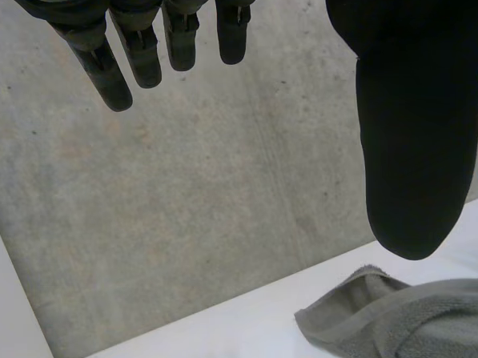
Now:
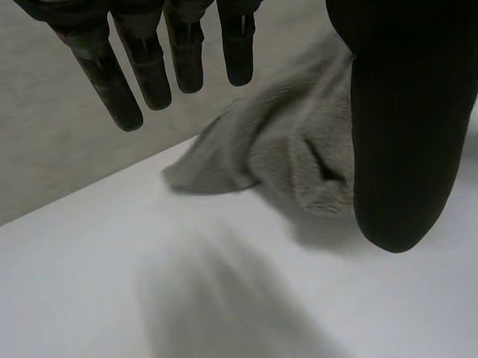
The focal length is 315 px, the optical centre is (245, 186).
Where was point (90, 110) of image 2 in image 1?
[231, 238]
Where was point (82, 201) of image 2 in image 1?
[217, 323]
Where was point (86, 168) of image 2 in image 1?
[220, 287]
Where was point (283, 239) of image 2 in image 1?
out of view
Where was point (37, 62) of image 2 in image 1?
[199, 200]
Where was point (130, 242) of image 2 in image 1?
out of view
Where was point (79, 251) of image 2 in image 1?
out of view
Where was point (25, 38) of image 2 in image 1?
[194, 183]
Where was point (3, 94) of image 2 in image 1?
[171, 224]
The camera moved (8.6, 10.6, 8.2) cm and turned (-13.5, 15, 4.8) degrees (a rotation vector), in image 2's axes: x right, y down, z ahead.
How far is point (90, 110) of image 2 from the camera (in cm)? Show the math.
In image 1: (231, 238)
Lens distortion: small
With the camera's turn undone = (231, 238) rotated by (13.5, -15, -4.8) degrees = (147, 168)
Shift in y = 168 − 110 = 58 px
Pixels from centre = 168 − 186 = -18 px
Depth = (focal length × move down − pixels from centre × move ahead) ÷ shift = (315 × 10.6 − (-18) × 8.2) ÷ 58 = (3339 − (-147.6)) ÷ 58 = 3486.6 ÷ 58 = 60.1 cm
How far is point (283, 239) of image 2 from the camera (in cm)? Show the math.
In image 1: out of view, so can't triangulate
Depth ≈ 31.4 cm
